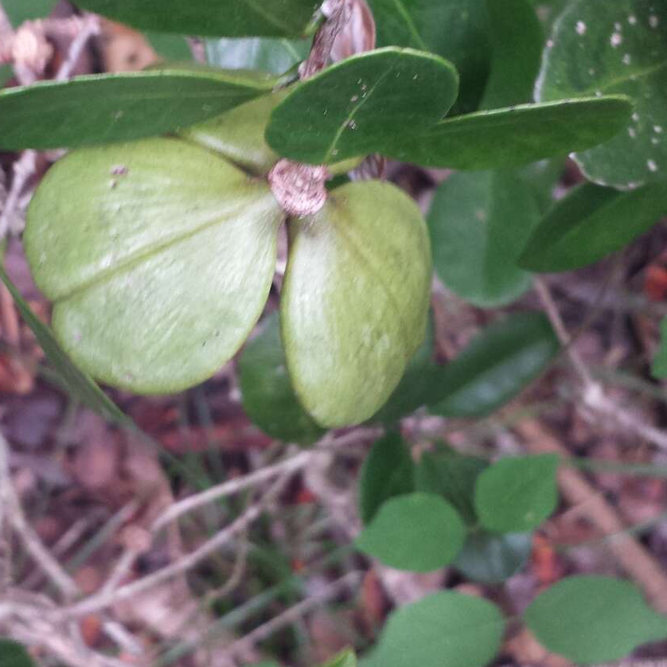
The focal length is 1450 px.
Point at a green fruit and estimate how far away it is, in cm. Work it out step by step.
Pixel: (153, 259)
Endpoints: (107, 147), (198, 382)
Size in pixels = √((198 - 107)² + (382 - 147)²) = 252 px
True size ≈ 4.0 cm
Distance = focal length · true size / size in pixels = 1450 · 4.0 / 252 = 23.0 cm
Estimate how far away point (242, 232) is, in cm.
23.1
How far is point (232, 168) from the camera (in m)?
0.239
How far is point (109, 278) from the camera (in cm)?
23.0
